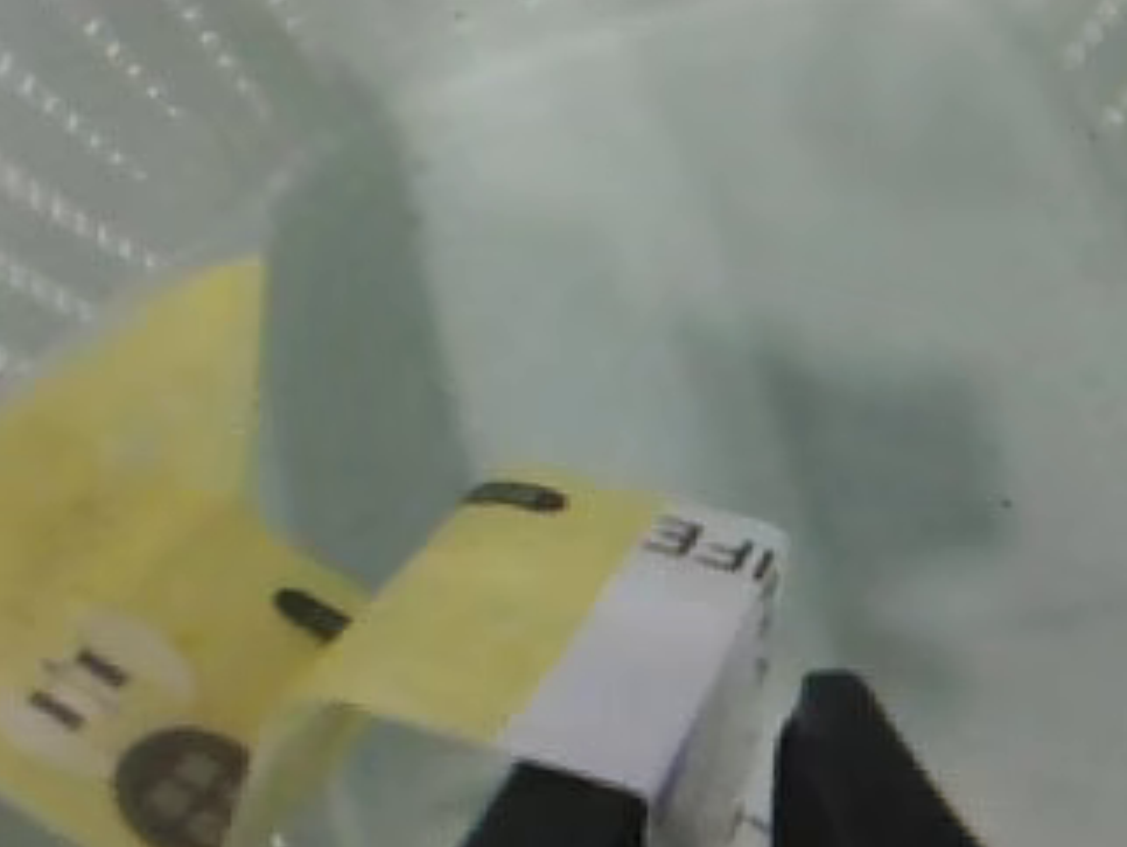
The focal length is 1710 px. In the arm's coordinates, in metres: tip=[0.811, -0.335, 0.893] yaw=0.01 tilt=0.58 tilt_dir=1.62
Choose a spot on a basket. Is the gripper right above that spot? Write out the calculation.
Basket: pixel (981, 92)
Going straight down, the gripper lands at: (697, 730)
Gap right in the picture ~ 0.040 m
Gap up in the picture ~ 0.082 m
Picture right, in the arm's axes = (cos(yaw), sin(yaw)) = (cos(0.01), sin(0.01)) = (1.000, 0.010)
Picture up, in the arm's axes = (-sin(yaw), cos(yaw)) = (-0.010, 1.000)
Move = gap right * picture right + gap up * picture up = 0.040 * (1.000, 0.010) + 0.082 * (-0.010, 1.000) = (0.039, 0.082) m
Target = tip + move = (0.811, -0.335) + (0.039, 0.082) = (0.850, -0.253) m
Length of the move = sqrt(0.039**2 + 0.082**2) = 0.091 m
Lined up (within 0.02 m)? 0.091 >= 0.02, so no
